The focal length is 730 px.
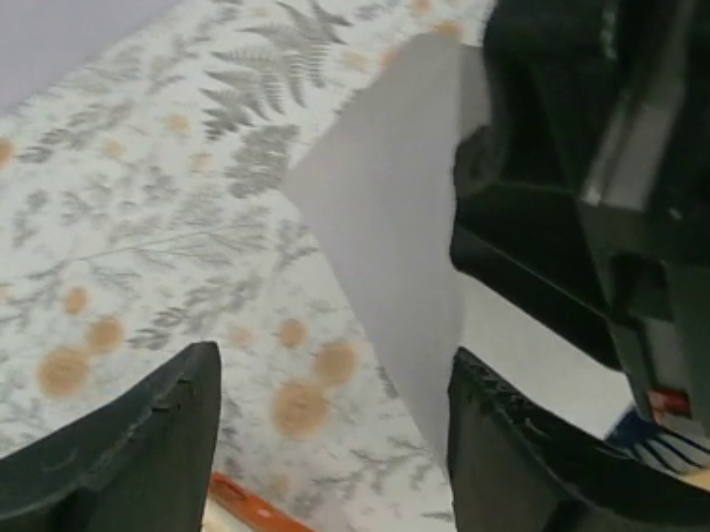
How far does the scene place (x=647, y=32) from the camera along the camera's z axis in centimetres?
9.0

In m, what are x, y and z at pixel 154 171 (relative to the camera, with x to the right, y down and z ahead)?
(-0.163, -0.077, 0.589)

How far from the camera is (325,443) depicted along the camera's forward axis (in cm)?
49.5

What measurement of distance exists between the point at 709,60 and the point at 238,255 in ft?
1.597

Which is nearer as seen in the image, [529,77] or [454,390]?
[529,77]

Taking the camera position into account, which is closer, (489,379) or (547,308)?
(489,379)

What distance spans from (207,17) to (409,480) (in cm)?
42.6

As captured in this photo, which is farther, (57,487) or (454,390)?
(454,390)

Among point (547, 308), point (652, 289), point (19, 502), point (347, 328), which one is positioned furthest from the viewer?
point (347, 328)

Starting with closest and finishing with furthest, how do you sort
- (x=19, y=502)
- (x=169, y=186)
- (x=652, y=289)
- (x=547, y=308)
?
1. (x=19, y=502)
2. (x=652, y=289)
3. (x=547, y=308)
4. (x=169, y=186)

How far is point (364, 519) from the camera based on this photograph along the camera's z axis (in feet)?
1.555

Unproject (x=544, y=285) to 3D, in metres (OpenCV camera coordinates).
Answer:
(0.043, 0.005, 0.169)

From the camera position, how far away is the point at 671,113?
8.3cm

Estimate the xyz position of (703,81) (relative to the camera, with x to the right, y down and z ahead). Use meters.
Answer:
(0.039, -0.021, 0.083)

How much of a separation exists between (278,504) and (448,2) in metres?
0.419

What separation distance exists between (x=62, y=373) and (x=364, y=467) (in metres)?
0.236

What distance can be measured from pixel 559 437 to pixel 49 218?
1.855 ft

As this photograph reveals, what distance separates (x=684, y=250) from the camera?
0.268 feet

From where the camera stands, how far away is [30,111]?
0.627 m

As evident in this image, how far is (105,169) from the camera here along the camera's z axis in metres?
0.596

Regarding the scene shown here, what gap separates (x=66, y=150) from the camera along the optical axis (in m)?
0.607

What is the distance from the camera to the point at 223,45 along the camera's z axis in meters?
0.624

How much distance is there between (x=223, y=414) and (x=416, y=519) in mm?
150
